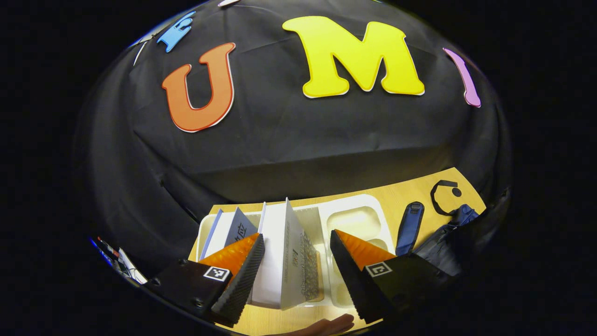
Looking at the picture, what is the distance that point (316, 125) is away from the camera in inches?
13.91

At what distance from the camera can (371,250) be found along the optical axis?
90 millimetres

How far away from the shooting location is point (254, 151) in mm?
402

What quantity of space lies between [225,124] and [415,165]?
0.623m

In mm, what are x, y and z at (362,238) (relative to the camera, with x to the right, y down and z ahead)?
(101, 119, 191)

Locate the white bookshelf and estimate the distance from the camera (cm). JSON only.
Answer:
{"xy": [357, 217], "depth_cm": 22.4}

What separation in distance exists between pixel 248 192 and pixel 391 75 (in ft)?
1.982

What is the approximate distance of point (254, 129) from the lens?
1.209ft

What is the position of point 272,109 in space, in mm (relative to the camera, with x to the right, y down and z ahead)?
(-63, -172, 338)

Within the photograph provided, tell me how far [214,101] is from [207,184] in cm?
34.7

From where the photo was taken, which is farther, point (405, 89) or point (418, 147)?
point (418, 147)

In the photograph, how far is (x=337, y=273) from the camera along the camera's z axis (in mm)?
159

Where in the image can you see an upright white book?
[284,256]

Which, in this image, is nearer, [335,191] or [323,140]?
[323,140]

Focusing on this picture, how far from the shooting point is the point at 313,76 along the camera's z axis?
282 millimetres

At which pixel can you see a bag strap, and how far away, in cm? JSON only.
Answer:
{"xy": [410, 227], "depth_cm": 29.3}

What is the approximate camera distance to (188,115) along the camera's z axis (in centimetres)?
33.3

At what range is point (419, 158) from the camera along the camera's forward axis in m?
0.371

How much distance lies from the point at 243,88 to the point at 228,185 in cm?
36.4

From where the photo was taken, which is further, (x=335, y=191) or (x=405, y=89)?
(x=335, y=191)
